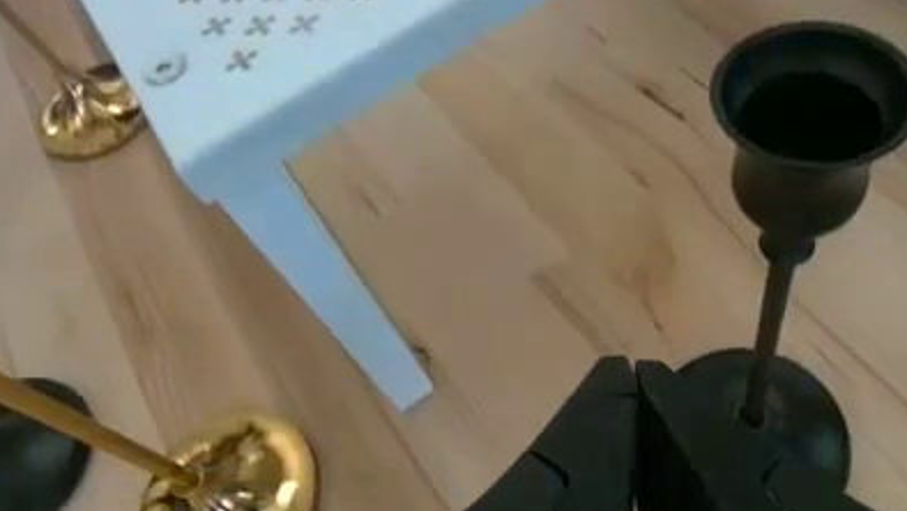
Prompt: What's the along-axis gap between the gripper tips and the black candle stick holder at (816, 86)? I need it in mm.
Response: 35 mm

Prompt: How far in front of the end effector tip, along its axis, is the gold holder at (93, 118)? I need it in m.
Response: 0.29 m

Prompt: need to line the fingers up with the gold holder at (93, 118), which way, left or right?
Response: left

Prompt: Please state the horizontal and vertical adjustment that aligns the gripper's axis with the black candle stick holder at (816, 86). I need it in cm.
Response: right by 3 cm; up by 4 cm

